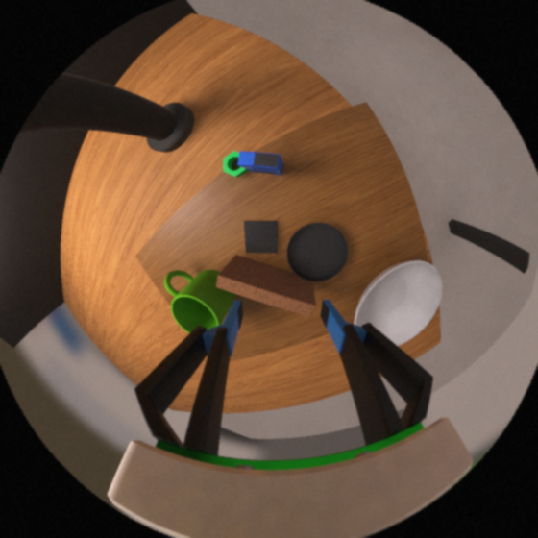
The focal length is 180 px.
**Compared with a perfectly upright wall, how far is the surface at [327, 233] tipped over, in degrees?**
90 degrees

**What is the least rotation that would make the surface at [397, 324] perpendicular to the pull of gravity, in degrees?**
45 degrees

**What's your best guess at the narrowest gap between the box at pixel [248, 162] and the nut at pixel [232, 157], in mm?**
5 mm

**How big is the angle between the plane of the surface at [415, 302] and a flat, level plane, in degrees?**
40 degrees

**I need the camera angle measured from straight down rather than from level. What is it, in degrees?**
26 degrees

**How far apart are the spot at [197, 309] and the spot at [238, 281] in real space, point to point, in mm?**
140 mm

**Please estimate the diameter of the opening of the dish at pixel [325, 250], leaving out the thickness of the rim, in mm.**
87 mm

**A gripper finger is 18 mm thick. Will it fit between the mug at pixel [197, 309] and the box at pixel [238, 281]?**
Yes

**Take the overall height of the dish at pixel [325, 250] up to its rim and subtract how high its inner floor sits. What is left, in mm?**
10 mm

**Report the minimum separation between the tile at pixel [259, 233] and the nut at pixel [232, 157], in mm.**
65 mm

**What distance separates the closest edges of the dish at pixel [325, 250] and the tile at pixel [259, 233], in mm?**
15 mm

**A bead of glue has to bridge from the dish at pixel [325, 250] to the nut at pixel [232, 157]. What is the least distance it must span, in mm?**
108 mm

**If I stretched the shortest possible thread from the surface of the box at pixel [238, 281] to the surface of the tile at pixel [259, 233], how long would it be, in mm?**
10 mm

